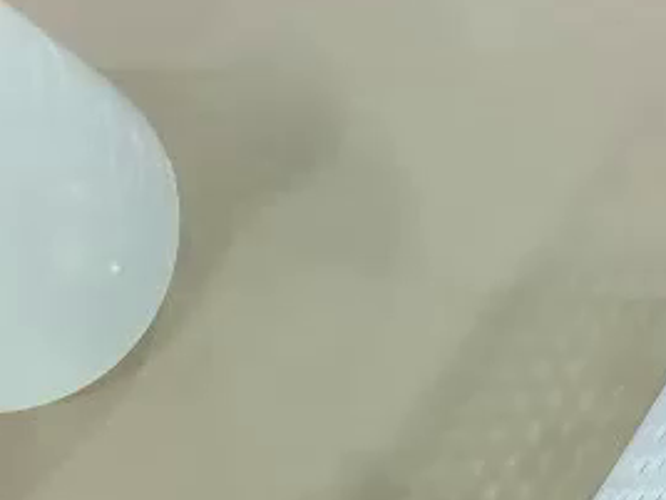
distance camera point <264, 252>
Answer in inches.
Around 10.6 in.
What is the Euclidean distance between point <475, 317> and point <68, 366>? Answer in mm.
Around 121 mm.
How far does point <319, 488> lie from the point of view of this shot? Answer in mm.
Around 254 mm.
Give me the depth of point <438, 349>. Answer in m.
Around 0.267 m.
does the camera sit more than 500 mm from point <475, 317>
No.
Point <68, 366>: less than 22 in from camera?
Yes.
